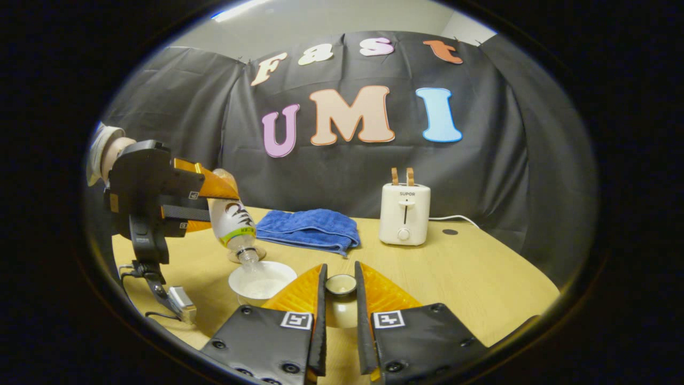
| lens-to-point [482, 259] distance (centimeters) | 29.5 |
| depth of point [363, 310] (centimeters) | 7.4 |
| point [480, 195] to point [347, 98] straight line (centimeters) | 81.5 |
| distance from point [482, 259] to point [488, 214] (centimeters) | 39.1 |
| camera depth of point [488, 214] (centimeters) | 54.6 |
| extra camera distance point [264, 154] compared to point [347, 98] (centimeters) | 18.7 |
